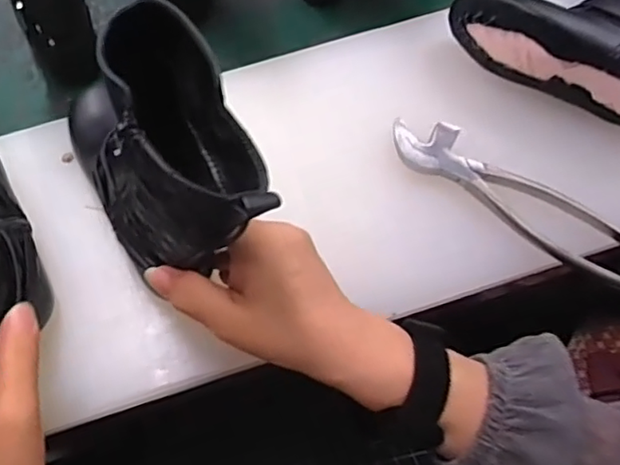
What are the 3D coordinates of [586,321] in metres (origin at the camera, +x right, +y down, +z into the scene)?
(0.303, 0.095, 0.767)

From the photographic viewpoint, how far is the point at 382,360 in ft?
1.144

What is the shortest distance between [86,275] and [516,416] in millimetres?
285

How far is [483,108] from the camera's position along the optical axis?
56.0cm

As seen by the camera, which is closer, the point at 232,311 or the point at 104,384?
the point at 232,311

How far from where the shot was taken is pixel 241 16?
0.592 metres

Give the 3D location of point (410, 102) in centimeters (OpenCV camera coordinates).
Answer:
(8.6, -12.2, 56.0)

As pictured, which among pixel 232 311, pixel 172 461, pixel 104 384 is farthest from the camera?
pixel 172 461

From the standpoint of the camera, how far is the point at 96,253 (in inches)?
16.68

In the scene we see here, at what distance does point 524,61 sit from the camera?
1.659ft

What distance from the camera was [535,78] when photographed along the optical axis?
511mm

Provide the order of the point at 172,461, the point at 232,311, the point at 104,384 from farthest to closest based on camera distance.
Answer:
the point at 172,461 > the point at 104,384 > the point at 232,311

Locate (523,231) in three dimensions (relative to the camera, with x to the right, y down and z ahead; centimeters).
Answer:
(15.0, -0.4, 47.8)

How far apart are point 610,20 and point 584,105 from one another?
0.067 metres

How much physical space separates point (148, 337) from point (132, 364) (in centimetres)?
2.1

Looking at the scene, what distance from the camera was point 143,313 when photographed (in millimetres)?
425

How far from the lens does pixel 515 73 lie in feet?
1.702

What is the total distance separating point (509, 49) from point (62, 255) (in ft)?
1.275

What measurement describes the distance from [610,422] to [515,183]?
0.181m

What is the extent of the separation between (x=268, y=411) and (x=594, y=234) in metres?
0.315

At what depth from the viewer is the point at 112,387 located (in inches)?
16.08
